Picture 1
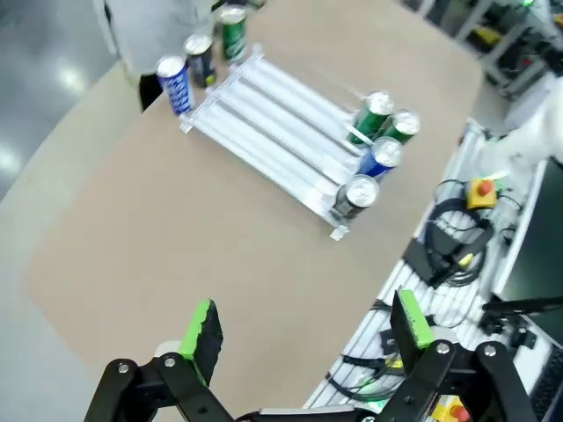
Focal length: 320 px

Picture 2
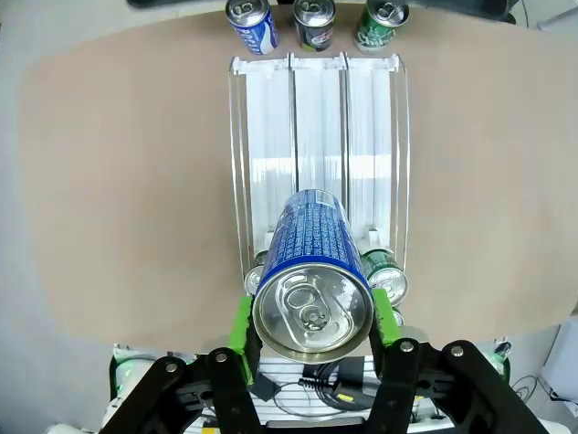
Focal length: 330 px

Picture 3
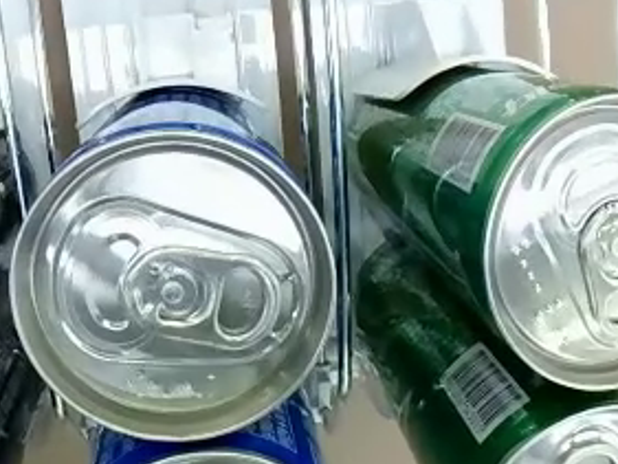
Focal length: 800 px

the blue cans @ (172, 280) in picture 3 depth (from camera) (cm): 12.1
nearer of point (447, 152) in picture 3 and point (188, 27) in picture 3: point (447, 152) in picture 3
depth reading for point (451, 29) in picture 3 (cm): 21.4
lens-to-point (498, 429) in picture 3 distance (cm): 14.6
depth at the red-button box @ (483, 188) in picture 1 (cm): 69.8
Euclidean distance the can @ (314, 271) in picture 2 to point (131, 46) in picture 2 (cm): 52.8
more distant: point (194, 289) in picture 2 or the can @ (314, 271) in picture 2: point (194, 289) in picture 2
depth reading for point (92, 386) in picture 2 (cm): 184.1
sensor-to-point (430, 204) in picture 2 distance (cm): 49.0
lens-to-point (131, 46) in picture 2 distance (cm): 45.8
